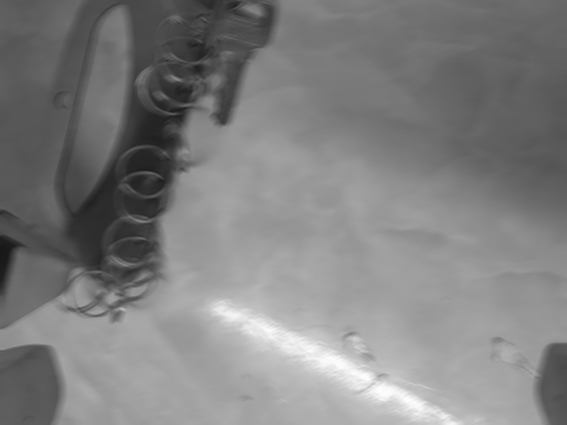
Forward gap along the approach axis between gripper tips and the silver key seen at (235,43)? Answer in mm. 132
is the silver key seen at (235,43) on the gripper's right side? No
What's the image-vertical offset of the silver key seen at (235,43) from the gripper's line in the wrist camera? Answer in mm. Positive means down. -38
